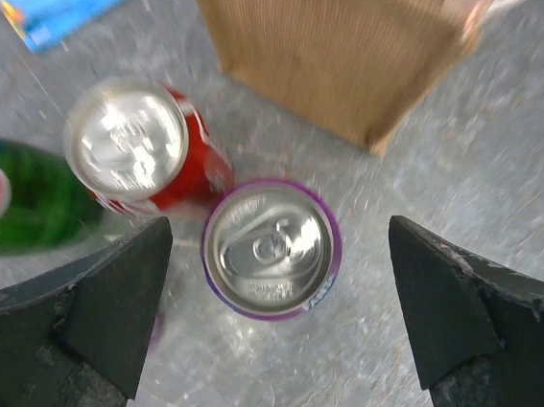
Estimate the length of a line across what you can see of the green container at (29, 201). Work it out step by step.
Actual size ≈ 5.9 cm
Edges: (37, 148), (37, 250)
Size in the image = 250 - 148 = 102 px
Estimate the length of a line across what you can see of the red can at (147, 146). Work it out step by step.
Actual size ≈ 5.8 cm
Edges: (85, 184), (199, 115)
Size in the image = √((199 - 85)² + (184 - 115)²) = 133 px
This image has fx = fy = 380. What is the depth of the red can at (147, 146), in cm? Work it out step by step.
Distance from the camera = focal length × actual size / size in the image = 380 × 5.8 / 133 = 16.6 cm
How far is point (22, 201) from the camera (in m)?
0.188
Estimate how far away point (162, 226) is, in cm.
14.0
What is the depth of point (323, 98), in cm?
23.8
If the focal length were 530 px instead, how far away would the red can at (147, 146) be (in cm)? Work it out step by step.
Distance from the camera = focal length × actual size / size in the image = 530 × 5.8 / 133 = 23.1 cm
